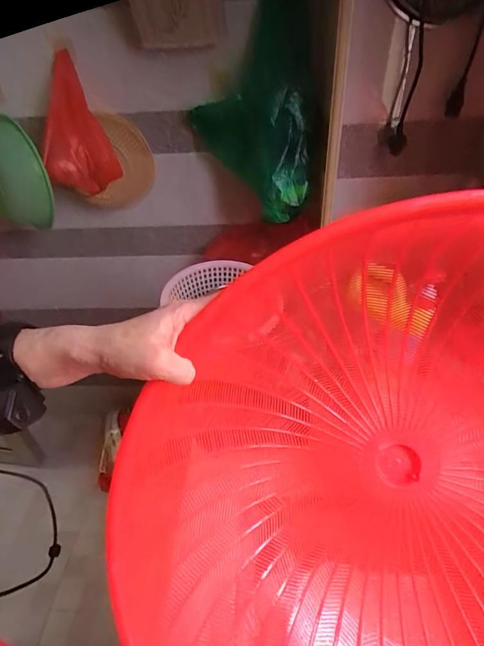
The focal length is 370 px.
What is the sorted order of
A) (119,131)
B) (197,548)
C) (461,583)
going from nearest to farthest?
(197,548), (461,583), (119,131)

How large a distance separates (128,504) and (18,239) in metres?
1.151

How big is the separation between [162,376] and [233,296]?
0.272ft

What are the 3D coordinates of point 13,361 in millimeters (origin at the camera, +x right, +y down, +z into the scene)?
(-187, 31, 301)

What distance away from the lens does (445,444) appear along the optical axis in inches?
19.02

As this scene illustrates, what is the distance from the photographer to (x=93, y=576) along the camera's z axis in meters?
1.202

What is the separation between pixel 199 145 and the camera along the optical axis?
95.3 centimetres

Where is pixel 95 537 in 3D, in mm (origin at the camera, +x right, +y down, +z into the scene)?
(-525, 767, 1324)

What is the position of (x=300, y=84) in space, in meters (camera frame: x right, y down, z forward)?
(0.100, -0.412, 0.638)

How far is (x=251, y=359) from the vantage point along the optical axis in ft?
1.370

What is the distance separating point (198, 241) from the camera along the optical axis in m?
1.117

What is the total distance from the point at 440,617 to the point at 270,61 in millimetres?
825

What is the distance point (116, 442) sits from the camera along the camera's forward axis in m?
1.314

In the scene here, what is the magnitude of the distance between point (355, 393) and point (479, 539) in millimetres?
235

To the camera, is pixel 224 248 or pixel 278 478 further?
pixel 224 248

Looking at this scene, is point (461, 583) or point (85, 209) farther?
point (85, 209)

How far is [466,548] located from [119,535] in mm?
431

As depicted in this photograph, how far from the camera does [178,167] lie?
1.059 m

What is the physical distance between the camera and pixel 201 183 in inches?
43.34

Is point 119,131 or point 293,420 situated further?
point 119,131

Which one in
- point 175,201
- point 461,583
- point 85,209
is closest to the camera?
point 461,583

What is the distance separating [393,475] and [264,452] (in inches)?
6.89

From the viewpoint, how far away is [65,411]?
4.945 feet
